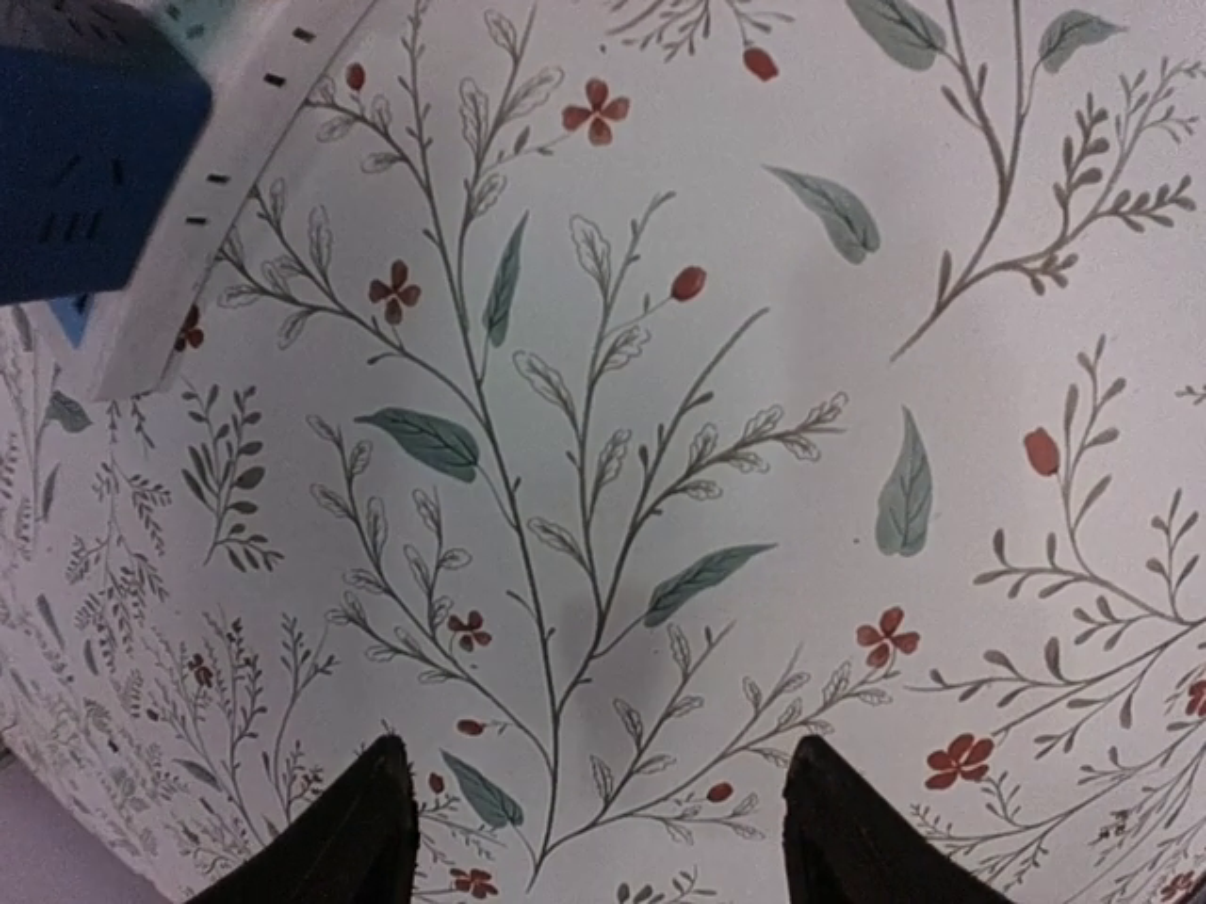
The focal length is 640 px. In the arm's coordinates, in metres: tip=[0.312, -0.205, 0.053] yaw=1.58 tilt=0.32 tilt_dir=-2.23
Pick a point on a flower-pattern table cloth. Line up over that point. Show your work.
Flower-pattern table cloth: at (688, 385)
Going straight down, the gripper lands at: (660, 614)
Error right in the image: about 0.004 m
Error up in the image: about 0.054 m
Image right, in the arm's axes = (cos(yaw), sin(yaw)) = (cos(1.58), sin(1.58)) = (-0.009, 1.000)
Image up, in the arm's axes = (-sin(yaw), cos(yaw)) = (-1.000, -0.009)
Move = error right * image right + error up * image up = 0.004 * (-0.009, 1.000) + 0.054 * (-1.000, -0.009) = (-0.054, 0.004) m
Target = tip + move = (0.312, -0.205) + (-0.054, 0.004) = (0.258, -0.201) m
Distance to move = sqrt((-0.054)^2 + 0.004^2) = 0.054 m
Lined up before moving (within 0.02 m)? 0.054 >= 0.02, so no
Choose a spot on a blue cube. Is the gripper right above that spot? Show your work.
Blue cube: at (102, 102)
Going straight down, the gripper lands at: (660, 614)
Error right in the image: about -0.096 m
Error up in the image: about 0.116 m
Image right, in the arm's axes = (cos(yaw), sin(yaw)) = (cos(1.58), sin(1.58)) = (-0.009, 1.000)
Image up, in the arm's axes = (-sin(yaw), cos(yaw)) = (-1.000, -0.009)
Move = error right * image right + error up * image up = -0.096 * (-0.009, 1.000) + 0.116 * (-1.000, -0.009) = (-0.115, -0.097) m
Target = tip + move = (0.312, -0.205) + (-0.115, -0.097) = (0.197, -0.302) m
Distance to move = sqrt((-0.115)^2 + (-0.097)^2) = 0.150 m
Lined up (within 0.02 m)? 0.150 >= 0.02, so no
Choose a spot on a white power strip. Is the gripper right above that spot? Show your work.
White power strip: at (260, 55)
Going straight down, the gripper lands at: (660, 614)
Error right in the image: about -0.088 m
Error up in the image: about 0.132 m
Image right, in the arm's axes = (cos(yaw), sin(yaw)) = (cos(1.58), sin(1.58)) = (-0.009, 1.000)
Image up, in the arm's axes = (-sin(yaw), cos(yaw)) = (-1.000, -0.009)
Move = error right * image right + error up * image up = -0.088 * (-0.009, 1.000) + 0.132 * (-1.000, -0.009) = (-0.131, -0.089) m
Target = tip + move = (0.312, -0.205) + (-0.131, -0.089) = (0.181, -0.294) m
Distance to move = sqrt((-0.131)^2 + (-0.089)^2) = 0.158 m
Lined up (within 0.02 m)? 0.158 >= 0.02, so no
